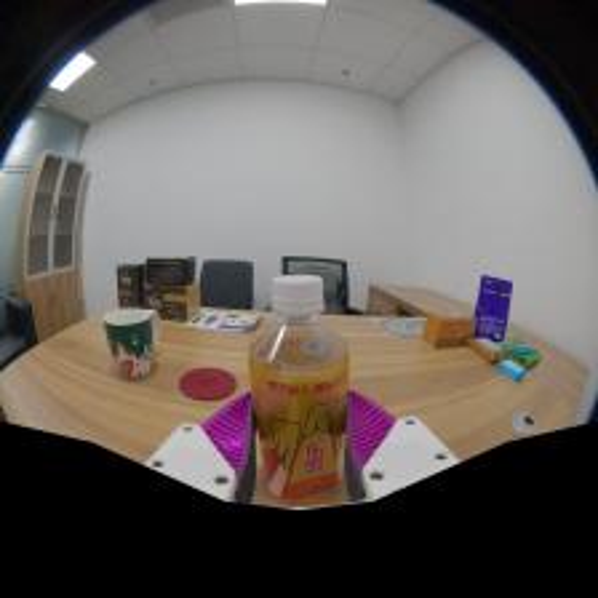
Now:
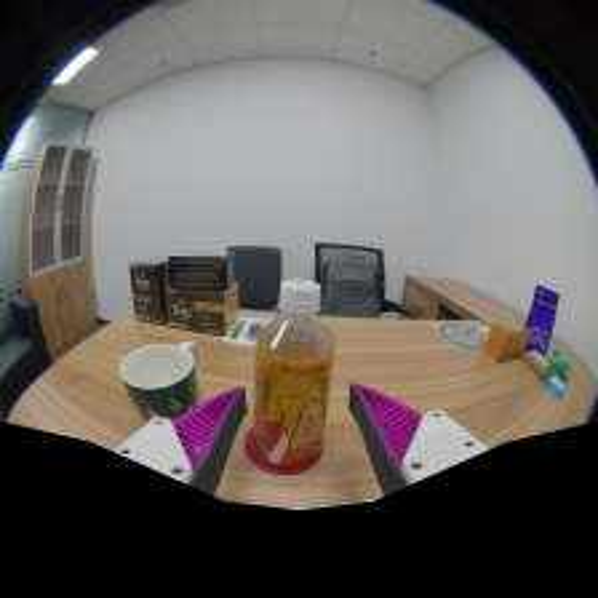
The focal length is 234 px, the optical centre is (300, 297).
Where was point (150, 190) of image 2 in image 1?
[136, 206]
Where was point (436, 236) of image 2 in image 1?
[403, 247]
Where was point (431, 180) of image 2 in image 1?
[398, 193]
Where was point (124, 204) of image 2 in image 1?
[112, 217]
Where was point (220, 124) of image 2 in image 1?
[201, 144]
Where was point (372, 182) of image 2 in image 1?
[339, 199]
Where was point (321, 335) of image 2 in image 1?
moved
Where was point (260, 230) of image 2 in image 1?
[234, 245]
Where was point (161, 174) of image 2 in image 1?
[146, 191]
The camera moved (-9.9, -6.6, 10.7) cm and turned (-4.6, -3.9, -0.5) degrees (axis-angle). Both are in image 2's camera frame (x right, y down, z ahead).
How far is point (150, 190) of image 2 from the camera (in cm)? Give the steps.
In image 1: (136, 206)
Lens distortion: too large to triangulate
Depth by eye ≈ 140.3 cm
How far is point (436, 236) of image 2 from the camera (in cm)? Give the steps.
In image 1: (403, 247)
Lens distortion: too large to triangulate
Depth by eye ≈ 162.5 cm
